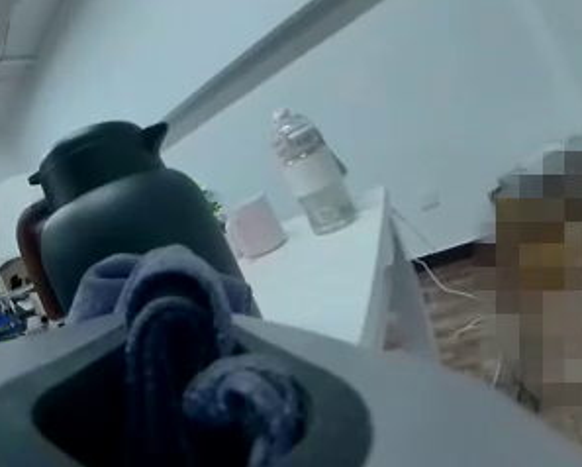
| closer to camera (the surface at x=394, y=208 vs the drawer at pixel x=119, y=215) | drawer not found |
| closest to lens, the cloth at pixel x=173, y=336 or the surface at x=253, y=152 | the cloth at pixel x=173, y=336 |
